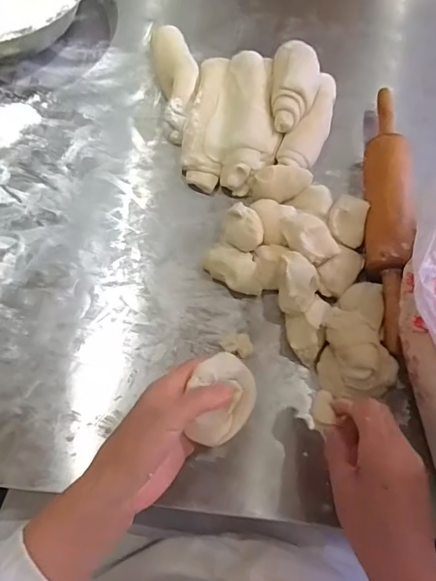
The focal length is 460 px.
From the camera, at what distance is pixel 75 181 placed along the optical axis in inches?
21.23

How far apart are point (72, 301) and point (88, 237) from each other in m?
0.076

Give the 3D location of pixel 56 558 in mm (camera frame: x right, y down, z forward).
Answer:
(-108, 180, 306)

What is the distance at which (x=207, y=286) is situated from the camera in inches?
19.87

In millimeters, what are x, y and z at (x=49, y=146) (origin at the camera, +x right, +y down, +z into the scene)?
(-204, -175, 554)

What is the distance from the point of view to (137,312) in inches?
19.22

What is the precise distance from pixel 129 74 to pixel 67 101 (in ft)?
0.298

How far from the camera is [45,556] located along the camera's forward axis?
30.5cm

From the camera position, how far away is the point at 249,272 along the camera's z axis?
477 mm

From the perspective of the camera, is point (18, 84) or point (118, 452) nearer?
point (118, 452)

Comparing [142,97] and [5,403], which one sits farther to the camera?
[142,97]

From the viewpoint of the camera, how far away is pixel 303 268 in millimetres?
458

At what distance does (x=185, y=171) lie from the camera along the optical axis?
541mm

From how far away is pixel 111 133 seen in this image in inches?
22.41

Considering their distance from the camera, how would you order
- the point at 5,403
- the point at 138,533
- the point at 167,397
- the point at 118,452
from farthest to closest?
the point at 138,533 > the point at 5,403 > the point at 167,397 > the point at 118,452

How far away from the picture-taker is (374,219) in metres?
0.499

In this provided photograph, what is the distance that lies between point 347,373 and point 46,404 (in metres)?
0.299

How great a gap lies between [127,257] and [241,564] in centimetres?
34.1

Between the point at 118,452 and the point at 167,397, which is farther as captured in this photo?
the point at 167,397

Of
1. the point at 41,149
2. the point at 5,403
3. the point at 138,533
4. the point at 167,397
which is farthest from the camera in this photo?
the point at 41,149

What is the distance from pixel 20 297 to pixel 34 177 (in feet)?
0.489

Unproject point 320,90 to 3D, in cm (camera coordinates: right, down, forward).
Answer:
(12.7, -25.0, 56.8)

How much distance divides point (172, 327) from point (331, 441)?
0.652 ft
